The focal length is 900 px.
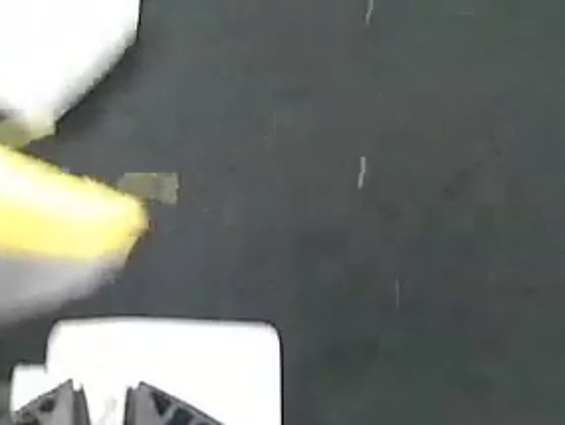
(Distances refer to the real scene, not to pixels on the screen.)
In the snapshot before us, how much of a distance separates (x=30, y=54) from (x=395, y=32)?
0.110 meters

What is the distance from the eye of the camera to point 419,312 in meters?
0.223

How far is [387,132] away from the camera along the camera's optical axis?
0.251m

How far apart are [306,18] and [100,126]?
0.072 m

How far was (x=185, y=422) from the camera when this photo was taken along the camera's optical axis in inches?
4.84

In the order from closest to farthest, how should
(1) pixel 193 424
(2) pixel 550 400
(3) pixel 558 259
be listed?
1. (1) pixel 193 424
2. (2) pixel 550 400
3. (3) pixel 558 259

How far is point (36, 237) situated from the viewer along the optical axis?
0.106 m

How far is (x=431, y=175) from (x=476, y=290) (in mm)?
35

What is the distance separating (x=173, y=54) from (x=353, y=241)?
0.233ft

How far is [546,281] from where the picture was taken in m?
0.235

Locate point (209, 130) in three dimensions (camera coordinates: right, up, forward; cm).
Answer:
(-1.9, 2.2, 23.8)

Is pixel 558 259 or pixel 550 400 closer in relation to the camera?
pixel 550 400

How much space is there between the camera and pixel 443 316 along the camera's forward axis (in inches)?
8.80

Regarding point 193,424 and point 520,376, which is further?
point 520,376

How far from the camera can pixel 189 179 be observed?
0.750 ft

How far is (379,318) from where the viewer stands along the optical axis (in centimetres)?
22.0

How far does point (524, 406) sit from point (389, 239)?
5.1cm

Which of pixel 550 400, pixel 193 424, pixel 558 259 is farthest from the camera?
pixel 558 259

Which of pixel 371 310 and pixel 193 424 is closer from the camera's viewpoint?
pixel 193 424

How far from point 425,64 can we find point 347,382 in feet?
0.331

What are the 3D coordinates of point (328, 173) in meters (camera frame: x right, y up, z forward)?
(0.012, 0.010, 0.240)

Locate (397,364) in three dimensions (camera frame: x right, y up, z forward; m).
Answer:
(0.027, -0.036, 0.214)

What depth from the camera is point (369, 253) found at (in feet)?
0.752
